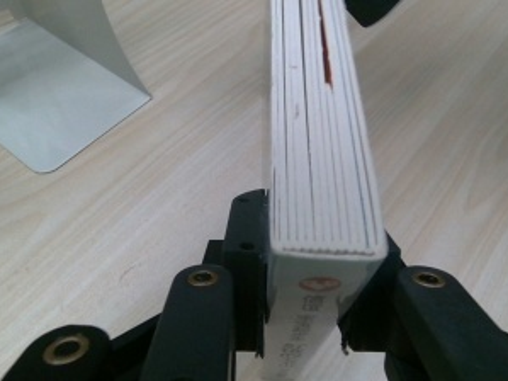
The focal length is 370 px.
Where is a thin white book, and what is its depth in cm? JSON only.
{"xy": [328, 244], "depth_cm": 6.1}
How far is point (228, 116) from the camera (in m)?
0.241
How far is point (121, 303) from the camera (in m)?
0.174
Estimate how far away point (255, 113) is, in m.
0.244
